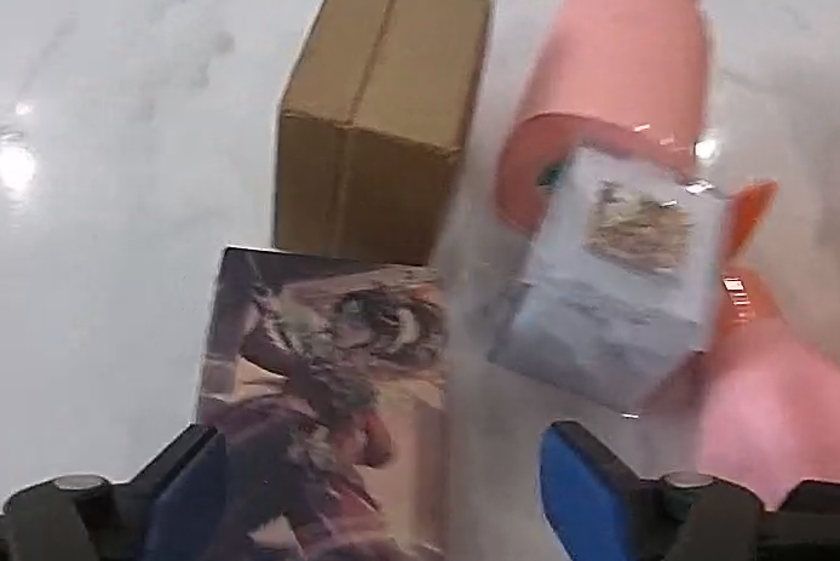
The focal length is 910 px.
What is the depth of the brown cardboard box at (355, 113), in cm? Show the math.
Real size ~ 4.3 cm
Endpoints: (283, 99), (467, 137)
Apparent size = sqrt((467 - 283)**2 + (137 - 99)**2) = 188 px
Depth = focal length * real size / apparent size = 910 * 4.3 / 188 = 20.8 cm
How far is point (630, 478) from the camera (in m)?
0.11
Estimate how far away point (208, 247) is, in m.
0.25
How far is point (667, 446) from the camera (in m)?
0.23
